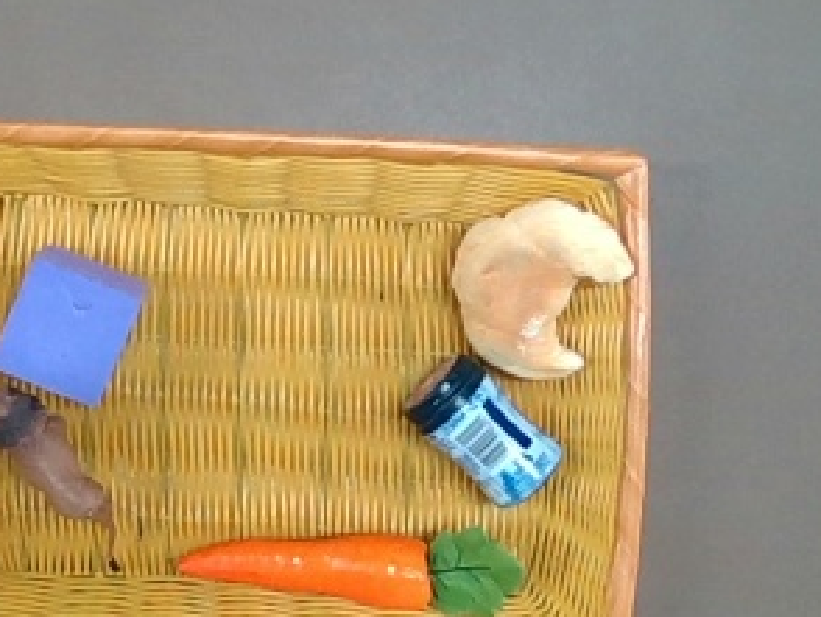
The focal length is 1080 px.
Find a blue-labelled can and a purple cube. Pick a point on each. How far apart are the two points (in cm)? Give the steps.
Blue-labelled can: at (467, 417), depth ~ 56.9 cm
Purple cube: at (76, 308), depth ~ 54.5 cm
Gap across the image ~ 20.8 cm
Depth gap = 56.9 - 54.5 = 2.4 cm
Total distance = sqrt(gap across the image**2 + depth gap**2) = sqrt(20.8**2 + 2.4**2) = 20.9 cm
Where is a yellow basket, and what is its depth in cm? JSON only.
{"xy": [291, 252], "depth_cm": 60.0}
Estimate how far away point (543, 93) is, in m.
0.594
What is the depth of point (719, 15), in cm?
58.9
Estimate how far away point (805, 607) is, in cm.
62.8
